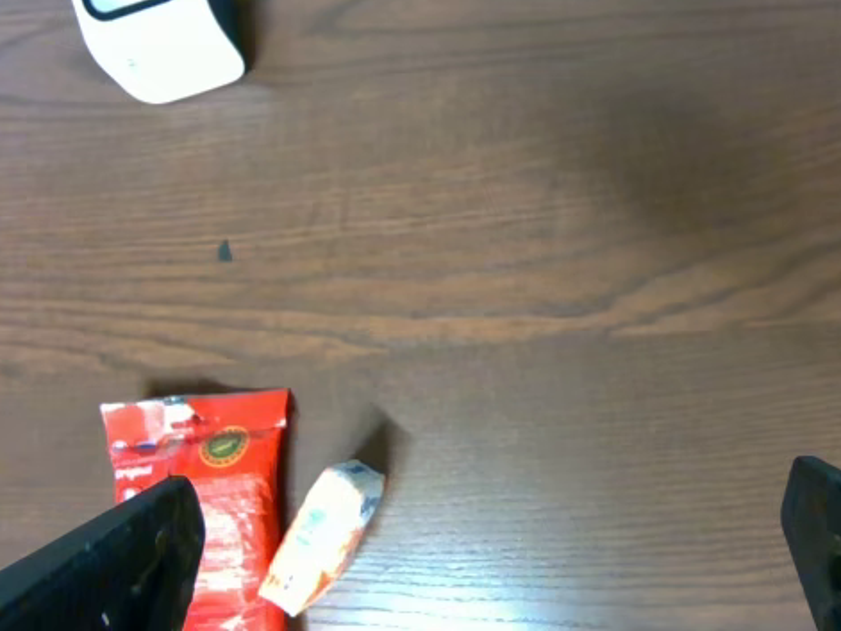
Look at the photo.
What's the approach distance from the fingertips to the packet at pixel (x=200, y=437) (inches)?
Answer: ~8.3 inches
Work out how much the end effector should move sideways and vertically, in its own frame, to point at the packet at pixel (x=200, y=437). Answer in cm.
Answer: 16.8 centimeters to the left, 14.4 centimeters down
